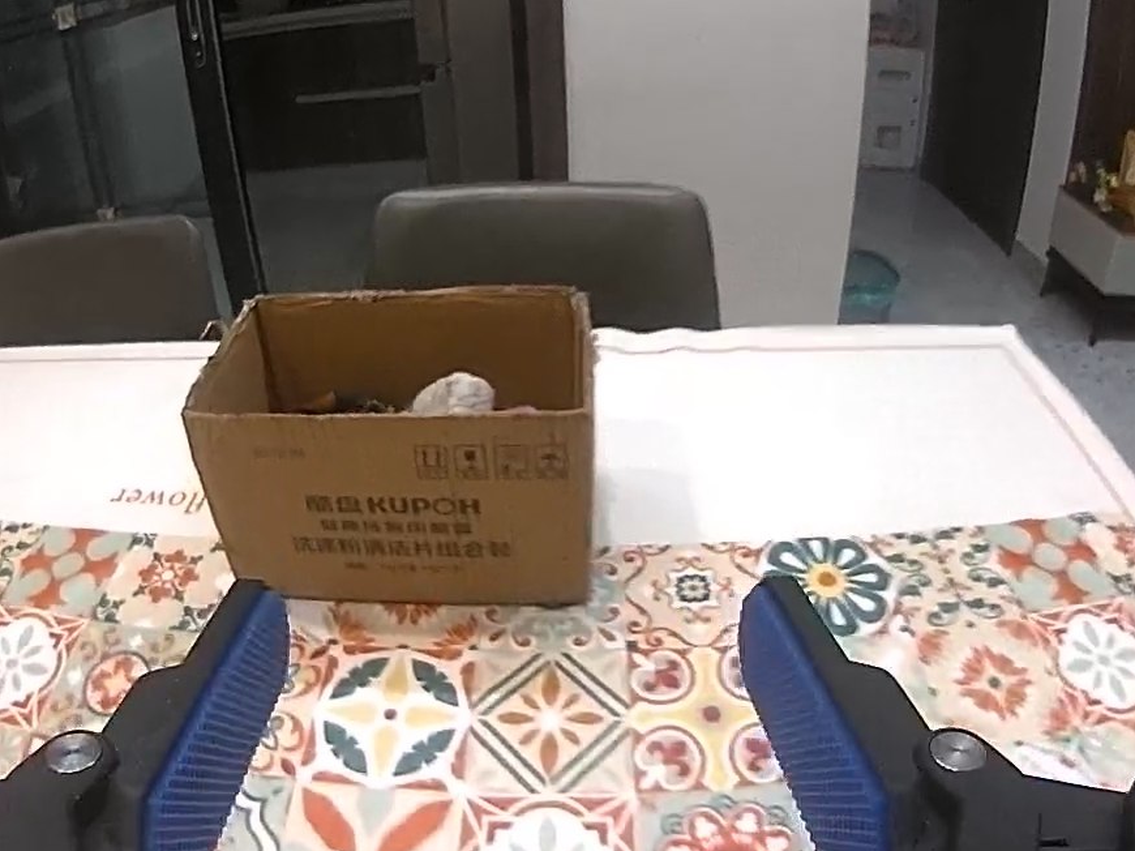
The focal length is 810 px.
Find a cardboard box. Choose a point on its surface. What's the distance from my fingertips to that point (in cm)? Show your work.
Where the fingertips would meet: pixel (519, 597), depth: about 12.9 cm
Cardboard box: pixel (401, 507), depth: about 44.8 cm
Forward = object depth - fingertip depth = 44.8 - 12.9 = 31.9 cm
Right of the fingertips: about -6.4 cm
Down from the fingertips: about 3.7 cm
Total distance = sqrt(forward^2 + right^2 + down^2) = sqrt(31.9^2 + (-6.4)^2 + 3.7^2) = 32.7 cm
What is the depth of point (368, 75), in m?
3.322
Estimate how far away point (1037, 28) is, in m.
2.230
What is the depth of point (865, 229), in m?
2.851
